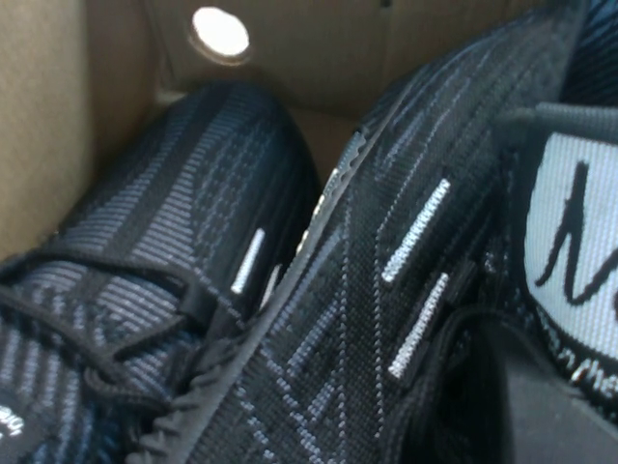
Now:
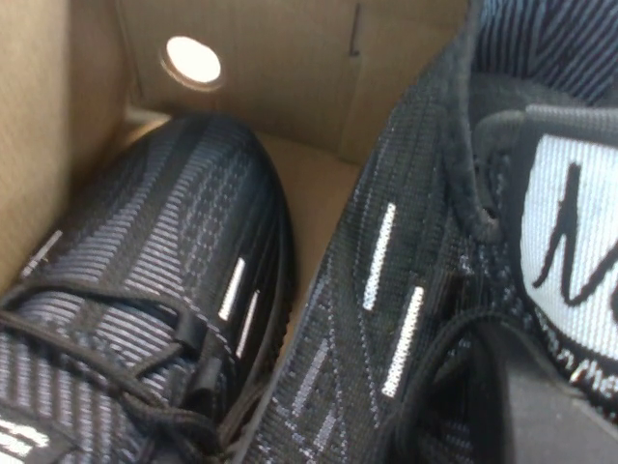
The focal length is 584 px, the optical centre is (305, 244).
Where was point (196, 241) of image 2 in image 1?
[211, 210]
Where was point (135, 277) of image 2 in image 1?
[144, 247]
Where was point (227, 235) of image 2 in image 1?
[245, 204]
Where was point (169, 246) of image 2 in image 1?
[182, 215]
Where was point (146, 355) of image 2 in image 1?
[147, 326]
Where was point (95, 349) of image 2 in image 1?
[91, 318]
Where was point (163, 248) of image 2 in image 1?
[175, 218]
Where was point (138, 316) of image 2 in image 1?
[143, 286]
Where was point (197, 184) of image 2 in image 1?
[215, 152]
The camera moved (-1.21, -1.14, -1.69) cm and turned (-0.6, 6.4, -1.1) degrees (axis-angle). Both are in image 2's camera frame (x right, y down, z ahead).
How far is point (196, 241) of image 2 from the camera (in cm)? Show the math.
Same point in image 1: (211, 210)
Lens distortion: small
With the camera's turn undone = (211, 210) rotated by (0.6, -6.4, 1.1) degrees = (143, 200)
Parallax in x = 143 - 196 = -53 px
Pixels from centre = 143 - 305 = -162 px
Depth = (focal length * move right - pixels from centre * move ahead) / parallax = (584 * (-1.21) - (-162) * (-1.69)) / (-53) = (-706.64 - 273.78) / (-53) = -980.42 / (-53) = 18.5 cm
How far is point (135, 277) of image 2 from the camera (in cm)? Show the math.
Same point in image 1: (144, 247)
Lens distortion: small
With the camera's turn undone = (144, 247) rotated by (0.6, -6.4, 1.1) degrees = (71, 237)
Parallax in x = 71 - 135 = -64 px
Pixels from centre = 71 - 305 = -234 px
Depth = (focal length * move right - pixels from centre * move ahead) / parallax = (584 * (-1.21) - (-234) * (-1.69)) / (-64) = (-706.64 - 395.46) / (-64) = -1102.1 / (-64) = 17.2 cm
